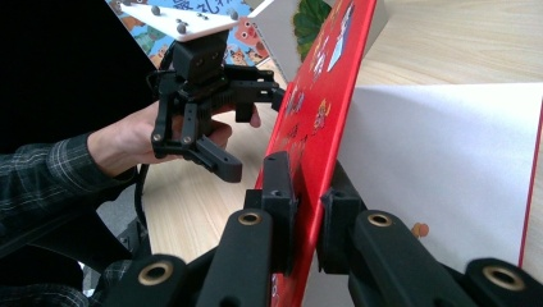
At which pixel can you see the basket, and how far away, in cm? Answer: I don't see the basket anywhere in the frame.
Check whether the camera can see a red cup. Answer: no
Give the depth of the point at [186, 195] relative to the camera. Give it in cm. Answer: 36.4 cm
